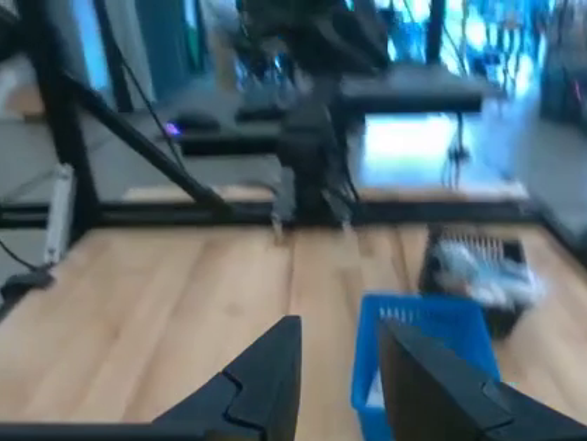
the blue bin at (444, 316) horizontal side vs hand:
right
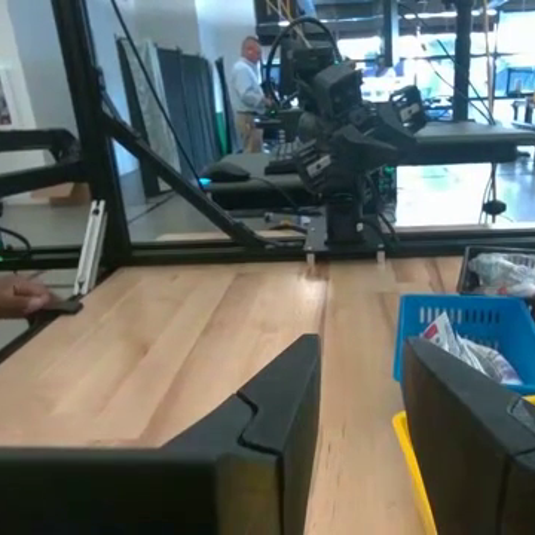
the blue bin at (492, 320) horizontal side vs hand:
right
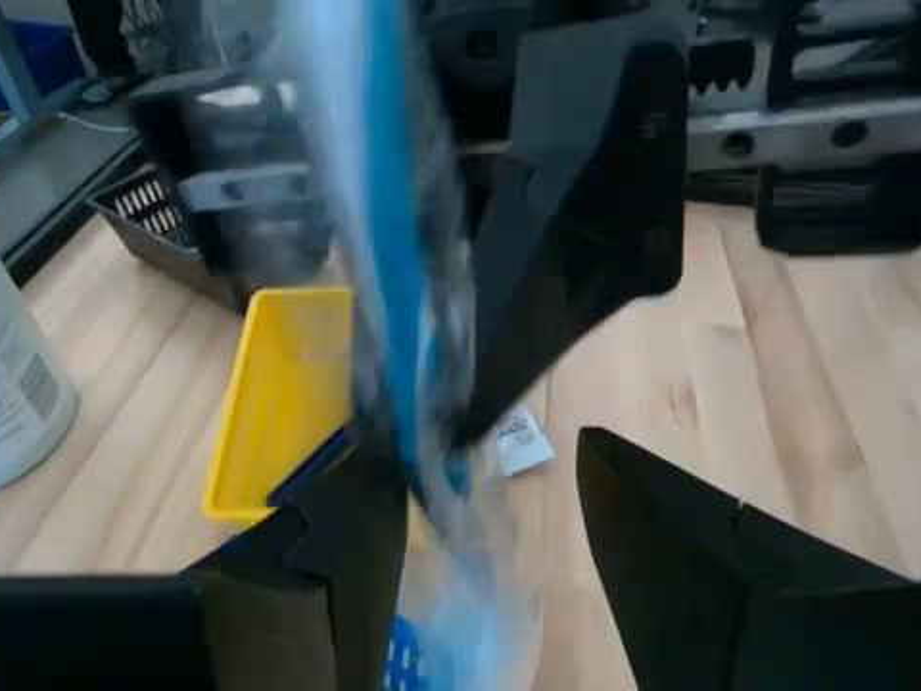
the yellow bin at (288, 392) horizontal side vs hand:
left
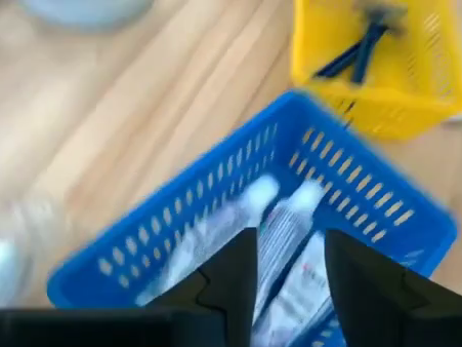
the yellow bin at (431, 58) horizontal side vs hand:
right
